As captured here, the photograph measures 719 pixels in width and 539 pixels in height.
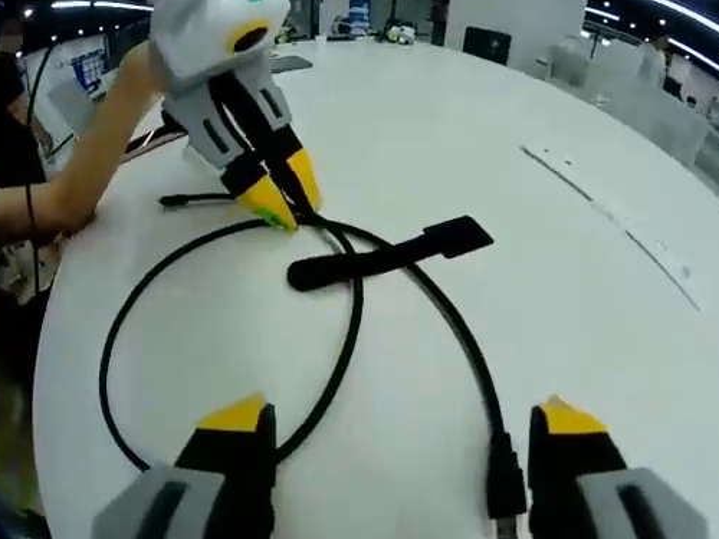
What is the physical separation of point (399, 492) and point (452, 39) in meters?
3.642

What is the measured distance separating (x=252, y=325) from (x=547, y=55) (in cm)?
298.8

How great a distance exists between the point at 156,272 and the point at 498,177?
0.318 m

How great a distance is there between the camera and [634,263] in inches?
7.36

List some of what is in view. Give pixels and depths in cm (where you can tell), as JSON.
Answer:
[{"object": "strap", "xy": [388, 255], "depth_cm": 19.8}, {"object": "strip", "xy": [611, 212], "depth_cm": 23.6}, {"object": "plug", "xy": [506, 492], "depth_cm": 9.1}, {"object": "cable", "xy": [117, 325]}]

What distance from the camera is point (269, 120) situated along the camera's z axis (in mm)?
188

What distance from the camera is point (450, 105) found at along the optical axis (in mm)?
424

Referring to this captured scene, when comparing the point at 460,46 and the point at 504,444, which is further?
the point at 460,46

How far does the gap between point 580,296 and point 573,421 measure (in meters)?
0.136

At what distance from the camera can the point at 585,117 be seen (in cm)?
49.6

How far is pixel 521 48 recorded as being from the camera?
6.326 feet

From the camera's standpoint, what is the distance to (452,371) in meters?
0.145

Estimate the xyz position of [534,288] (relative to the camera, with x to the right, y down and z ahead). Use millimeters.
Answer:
(116, 13, 177)

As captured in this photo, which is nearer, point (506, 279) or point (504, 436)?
point (504, 436)

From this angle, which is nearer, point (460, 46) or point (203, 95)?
point (203, 95)

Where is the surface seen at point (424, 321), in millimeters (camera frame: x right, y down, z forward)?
(36, 29, 166)

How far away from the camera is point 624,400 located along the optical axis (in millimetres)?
116

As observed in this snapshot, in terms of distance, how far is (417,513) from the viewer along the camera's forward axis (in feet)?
0.323
